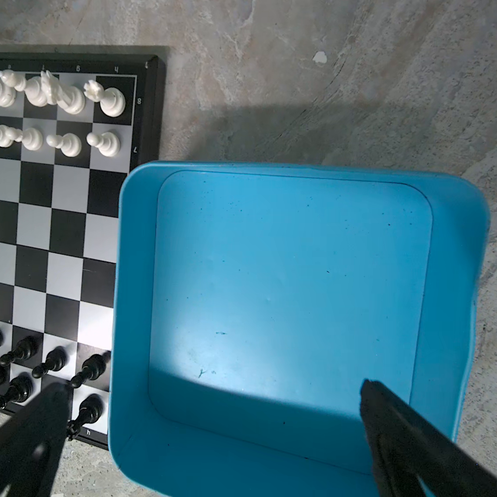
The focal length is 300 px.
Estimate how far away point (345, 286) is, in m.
0.197
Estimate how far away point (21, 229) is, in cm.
24.0
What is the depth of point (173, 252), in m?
0.224
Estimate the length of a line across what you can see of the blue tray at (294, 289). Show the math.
True size ≈ 18.5 cm
Edge pixels: (113, 324), (474, 344)
Apparent size = √((474 − 113)² + (344 − 324)²) = 362 px
